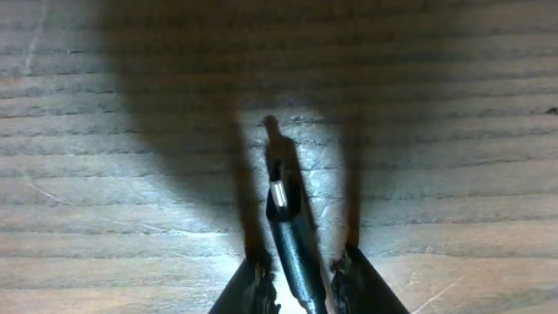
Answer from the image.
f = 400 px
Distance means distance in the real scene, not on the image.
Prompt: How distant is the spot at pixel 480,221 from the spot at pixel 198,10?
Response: 2.8 in

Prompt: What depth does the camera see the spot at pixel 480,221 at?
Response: 3.4 in

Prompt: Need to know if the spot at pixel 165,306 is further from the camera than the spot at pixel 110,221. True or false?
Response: true

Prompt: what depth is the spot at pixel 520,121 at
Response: 2.7 in

